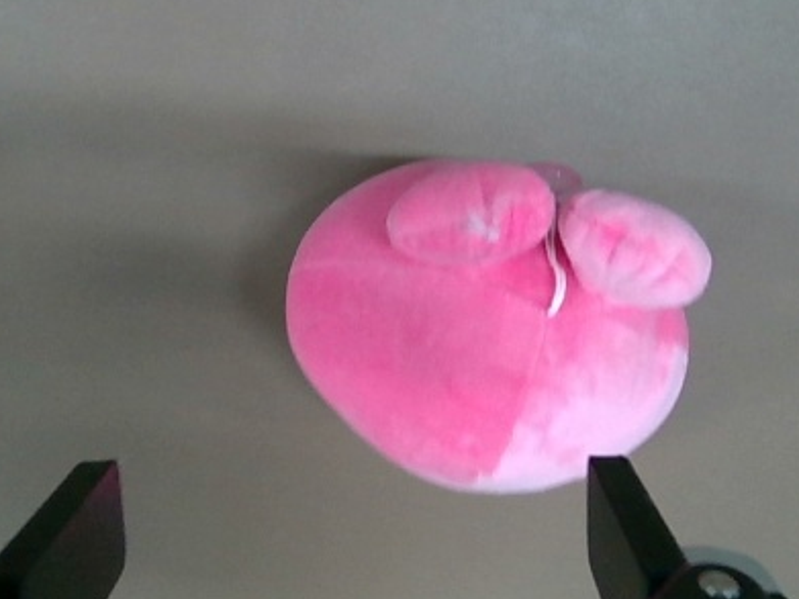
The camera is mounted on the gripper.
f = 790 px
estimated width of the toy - 7 in
